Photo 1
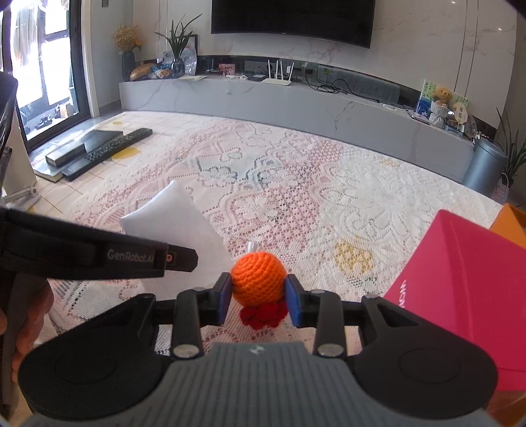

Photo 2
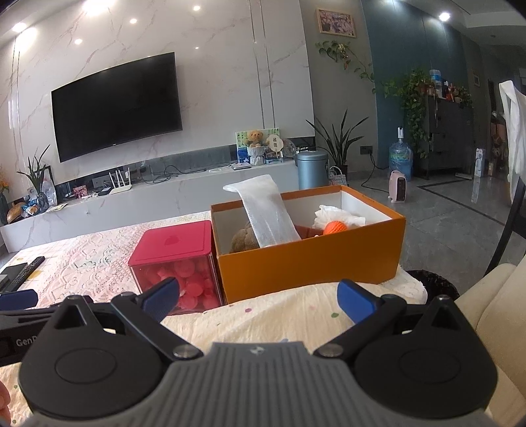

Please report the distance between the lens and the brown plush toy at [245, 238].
36.5 cm
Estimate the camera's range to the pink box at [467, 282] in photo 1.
8.5 cm
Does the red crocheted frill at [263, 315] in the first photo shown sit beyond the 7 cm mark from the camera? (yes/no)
yes
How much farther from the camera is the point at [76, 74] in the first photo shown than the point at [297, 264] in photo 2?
128.8 cm
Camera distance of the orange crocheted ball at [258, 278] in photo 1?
13.6 cm
